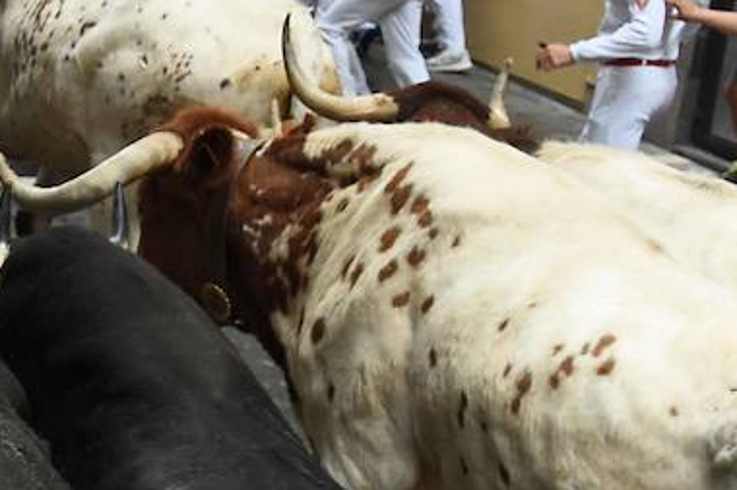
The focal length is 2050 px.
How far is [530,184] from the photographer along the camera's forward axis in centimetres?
579

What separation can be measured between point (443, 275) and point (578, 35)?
10.5 meters

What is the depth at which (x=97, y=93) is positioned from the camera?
8875 mm

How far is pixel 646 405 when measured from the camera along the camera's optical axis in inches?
189

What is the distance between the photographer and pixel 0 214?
18.0 ft

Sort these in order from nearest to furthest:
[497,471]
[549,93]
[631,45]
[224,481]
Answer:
[224,481] < [497,471] < [631,45] < [549,93]

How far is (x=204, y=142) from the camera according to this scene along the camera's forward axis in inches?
257

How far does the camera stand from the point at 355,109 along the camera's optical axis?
6.96m

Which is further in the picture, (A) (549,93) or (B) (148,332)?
(A) (549,93)

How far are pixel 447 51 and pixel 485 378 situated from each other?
11.4m

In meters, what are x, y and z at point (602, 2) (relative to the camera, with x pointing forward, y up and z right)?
(15.66, 1.82, 1.75)

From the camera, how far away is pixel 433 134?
619cm

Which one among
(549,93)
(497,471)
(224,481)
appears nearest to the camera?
(224,481)

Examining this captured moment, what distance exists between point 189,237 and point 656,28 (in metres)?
4.49

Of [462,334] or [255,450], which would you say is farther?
[462,334]

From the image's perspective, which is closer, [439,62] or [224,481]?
[224,481]

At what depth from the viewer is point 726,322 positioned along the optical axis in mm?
4971

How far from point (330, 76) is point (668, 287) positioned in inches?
130

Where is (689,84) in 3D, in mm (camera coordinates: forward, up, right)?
(14612, 1123, 2237)

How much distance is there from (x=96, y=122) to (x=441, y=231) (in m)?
3.61

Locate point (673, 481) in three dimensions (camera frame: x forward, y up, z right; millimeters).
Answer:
(4711, -539, 693)

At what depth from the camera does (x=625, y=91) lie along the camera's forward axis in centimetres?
1068

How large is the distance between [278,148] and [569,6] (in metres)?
9.76
